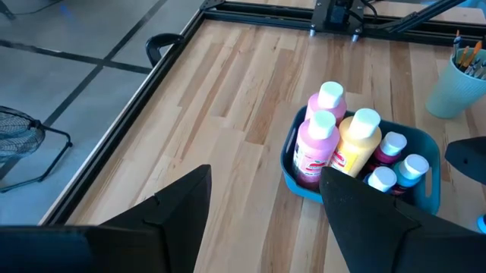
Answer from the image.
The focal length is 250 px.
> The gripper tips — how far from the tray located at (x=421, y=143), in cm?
35.5
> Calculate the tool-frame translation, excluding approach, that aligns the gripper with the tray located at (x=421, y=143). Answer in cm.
right: 25.0, down: 7.5
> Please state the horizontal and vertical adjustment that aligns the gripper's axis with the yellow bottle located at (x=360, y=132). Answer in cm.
right: 11.7, down: 3.1
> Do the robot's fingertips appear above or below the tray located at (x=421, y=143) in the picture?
below
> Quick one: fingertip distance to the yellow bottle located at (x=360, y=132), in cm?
20.1
